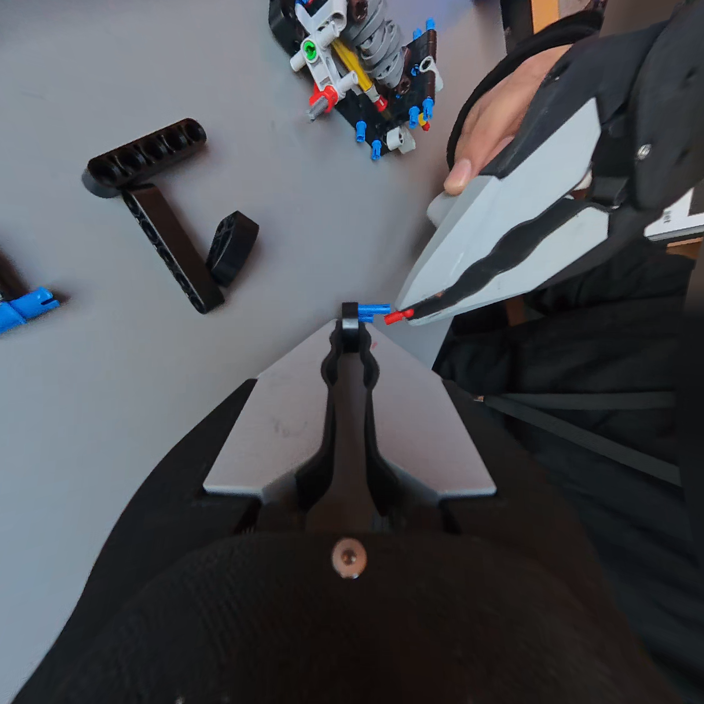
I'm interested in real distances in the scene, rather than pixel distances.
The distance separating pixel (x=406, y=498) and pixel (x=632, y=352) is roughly 0.36m.
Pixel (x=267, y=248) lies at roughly 0.12m from the camera.
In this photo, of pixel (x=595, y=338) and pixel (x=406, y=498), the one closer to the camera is pixel (x=406, y=498).
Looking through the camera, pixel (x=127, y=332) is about 0.09m away.
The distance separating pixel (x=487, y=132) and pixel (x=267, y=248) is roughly 0.12m.
